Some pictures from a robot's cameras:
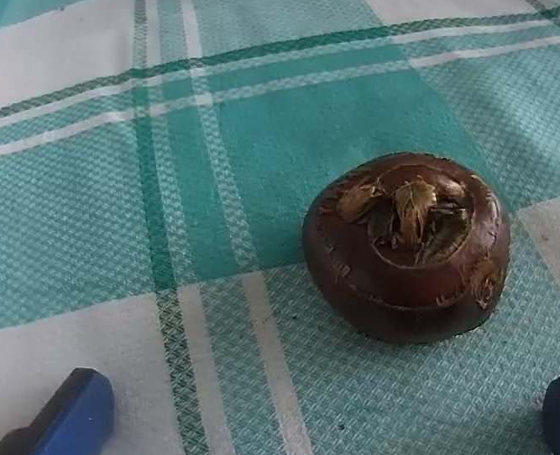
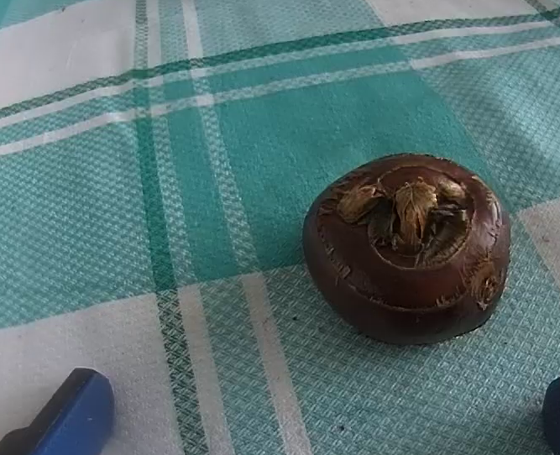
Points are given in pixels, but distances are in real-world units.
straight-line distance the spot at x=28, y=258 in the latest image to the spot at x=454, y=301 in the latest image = 11.7 centimeters.
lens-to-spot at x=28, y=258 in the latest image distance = 14.0 centimeters.
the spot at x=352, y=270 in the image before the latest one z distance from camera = 10.8 centimeters.
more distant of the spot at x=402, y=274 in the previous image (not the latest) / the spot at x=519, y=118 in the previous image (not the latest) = The spot at x=519, y=118 in the previous image (not the latest).
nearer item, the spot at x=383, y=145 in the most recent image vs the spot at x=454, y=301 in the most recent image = The spot at x=454, y=301 in the most recent image.
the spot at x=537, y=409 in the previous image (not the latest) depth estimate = 10.4 centimeters.
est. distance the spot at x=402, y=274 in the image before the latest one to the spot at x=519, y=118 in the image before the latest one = 9.0 centimeters.
